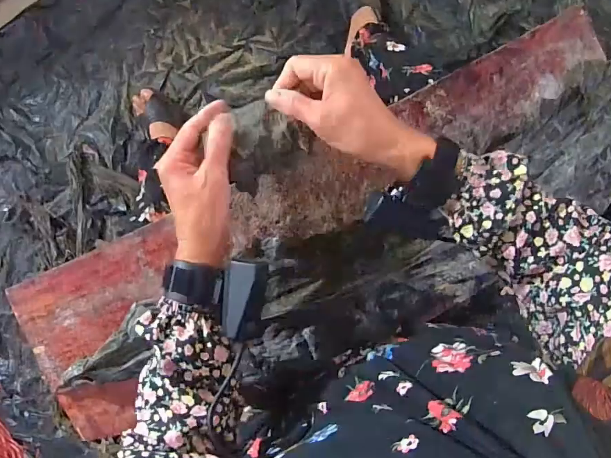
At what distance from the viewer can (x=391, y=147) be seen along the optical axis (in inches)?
13.07

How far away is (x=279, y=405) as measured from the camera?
500 mm

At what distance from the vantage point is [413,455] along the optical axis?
243mm

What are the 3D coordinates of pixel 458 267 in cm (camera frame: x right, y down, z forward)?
(18.3, 5.0, 48.2)

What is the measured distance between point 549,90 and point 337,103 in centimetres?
34.5

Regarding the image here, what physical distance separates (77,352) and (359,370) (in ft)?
1.153

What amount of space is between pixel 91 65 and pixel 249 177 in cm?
84.8

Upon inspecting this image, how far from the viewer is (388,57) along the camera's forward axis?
0.710 meters

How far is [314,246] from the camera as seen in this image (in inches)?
18.74

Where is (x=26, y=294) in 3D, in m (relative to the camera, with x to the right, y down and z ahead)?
(-0.354, 0.100, 0.467)

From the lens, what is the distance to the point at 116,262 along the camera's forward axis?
472 mm

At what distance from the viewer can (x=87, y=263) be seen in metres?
0.471

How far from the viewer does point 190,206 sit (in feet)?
1.169

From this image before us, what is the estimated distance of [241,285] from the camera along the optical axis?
0.350 m

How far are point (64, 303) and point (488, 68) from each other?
0.606 metres

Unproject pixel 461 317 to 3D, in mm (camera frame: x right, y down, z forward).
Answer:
(204, 117, 518)
